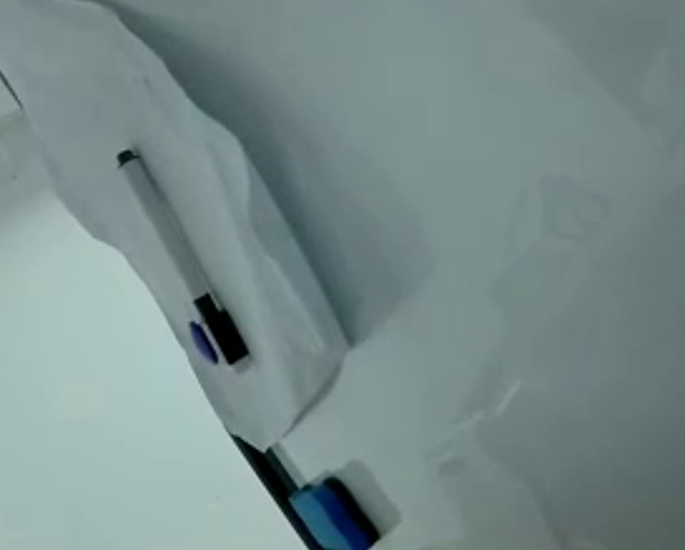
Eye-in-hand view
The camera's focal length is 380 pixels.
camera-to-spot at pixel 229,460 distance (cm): 124.8
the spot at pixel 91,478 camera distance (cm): 102.3
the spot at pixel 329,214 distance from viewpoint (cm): 8.7
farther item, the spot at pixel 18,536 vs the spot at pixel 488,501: spot at pixel 18,536
